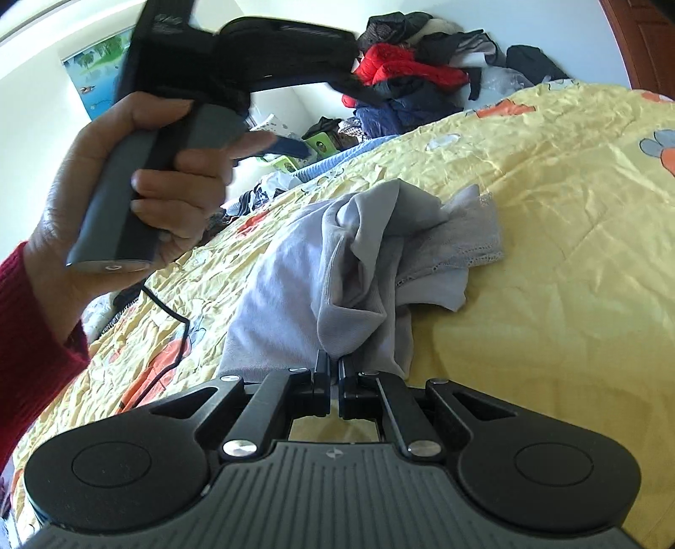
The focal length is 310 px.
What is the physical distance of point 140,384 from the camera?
32.3 cm

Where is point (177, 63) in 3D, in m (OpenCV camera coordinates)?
(-0.084, -0.118, 0.124)

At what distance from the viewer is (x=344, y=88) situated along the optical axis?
0.179 meters

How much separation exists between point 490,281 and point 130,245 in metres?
0.193

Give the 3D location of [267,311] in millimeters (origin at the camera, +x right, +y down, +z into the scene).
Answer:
(-40, 18, 190)

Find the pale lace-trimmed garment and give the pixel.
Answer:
(363, 253)

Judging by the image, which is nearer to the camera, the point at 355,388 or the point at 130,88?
the point at 355,388

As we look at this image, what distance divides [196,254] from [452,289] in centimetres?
74.1

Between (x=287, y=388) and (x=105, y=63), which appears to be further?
(x=105, y=63)

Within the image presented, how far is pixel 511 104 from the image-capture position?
17.94 inches

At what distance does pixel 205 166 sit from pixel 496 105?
0.609 m

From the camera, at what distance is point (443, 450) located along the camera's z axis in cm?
5.5

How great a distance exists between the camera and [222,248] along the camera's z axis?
0.634m

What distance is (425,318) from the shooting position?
0.583ft

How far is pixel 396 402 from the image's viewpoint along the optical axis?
0.253 feet

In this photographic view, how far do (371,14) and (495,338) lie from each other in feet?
7.740

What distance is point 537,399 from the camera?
0.101 meters

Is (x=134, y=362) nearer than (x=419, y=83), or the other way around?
(x=134, y=362)
